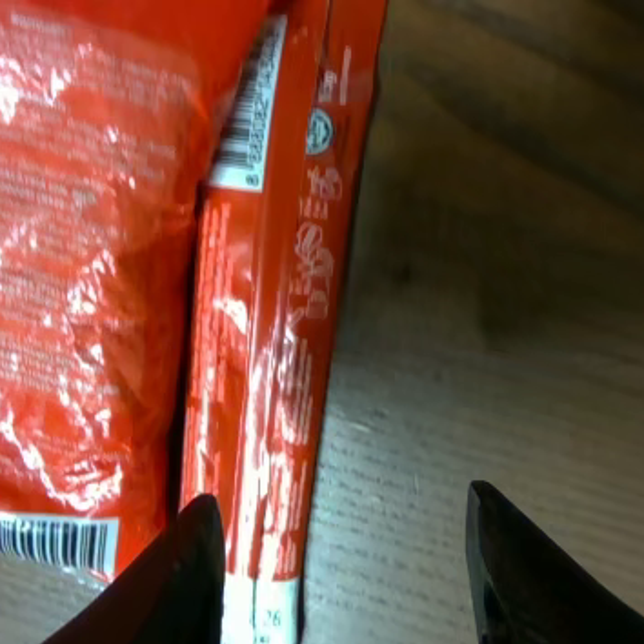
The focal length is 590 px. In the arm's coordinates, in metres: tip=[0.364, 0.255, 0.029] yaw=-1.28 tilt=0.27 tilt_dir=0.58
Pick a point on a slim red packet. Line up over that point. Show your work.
Slim red packet: at (279, 328)
Where the gripper would land: (344, 453)
Gap right in the picture ≈ -0.011 m
Gap up in the picture ≈ 0.032 m
Picture right, in the arm's axes = (cos(yaw), sin(yaw)) = (cos(-1.28), sin(-1.28)) = (0.287, -0.958)
Picture up, in the arm's axes = (-sin(yaw), cos(yaw)) = (0.958, 0.287)
Move = gap right · picture right + gap up · picture up = -0.011 · (0.287, -0.958) + 0.032 · (0.958, 0.287) = (0.027, 0.020) m
Goal = tip + move = (0.364, 0.255) + (0.027, 0.020) = (0.391, 0.275) m
Distance to move = √(0.027² + 0.020²) = 0.034 m
Lined up before the move (within 0.02 m)? 0.034 ≥ 0.02, so no
